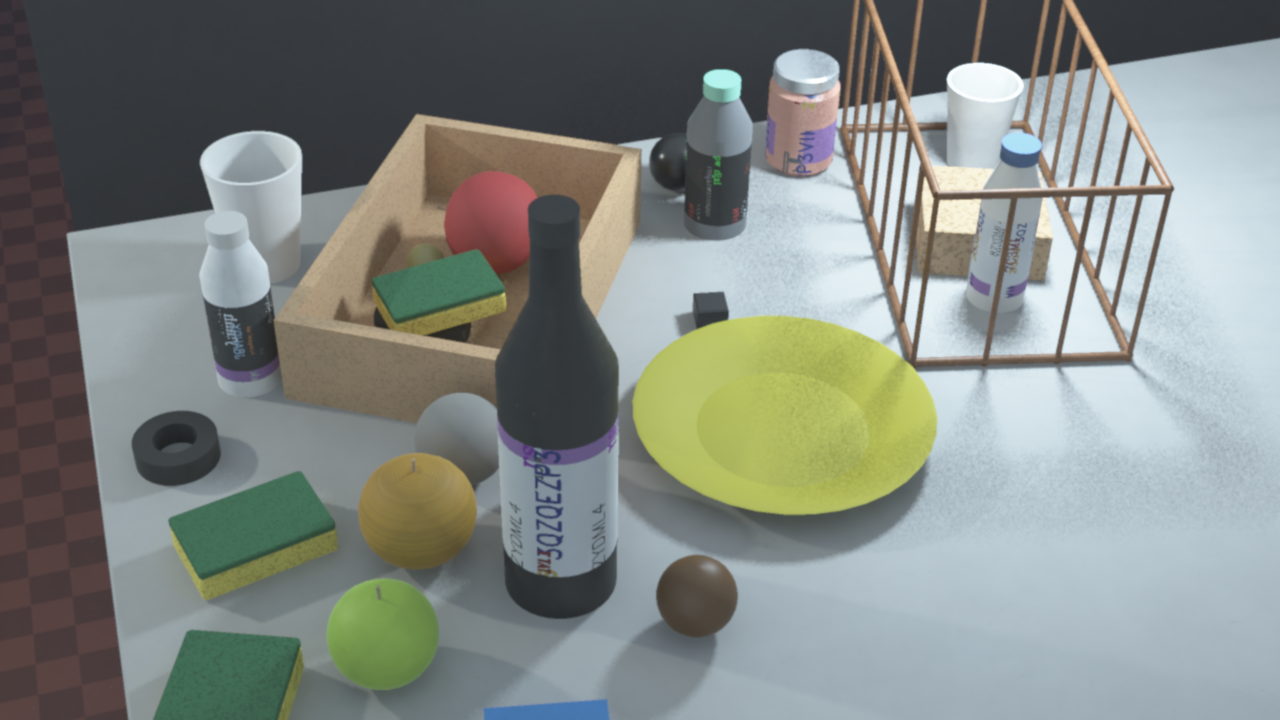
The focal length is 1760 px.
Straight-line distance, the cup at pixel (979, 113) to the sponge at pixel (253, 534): 0.7 m.
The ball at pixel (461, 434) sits 1.2 m from the camera.
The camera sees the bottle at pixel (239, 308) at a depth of 1.3 m.
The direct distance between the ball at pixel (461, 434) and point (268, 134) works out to 0.4 m.
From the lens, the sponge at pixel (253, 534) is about 1.2 m away.
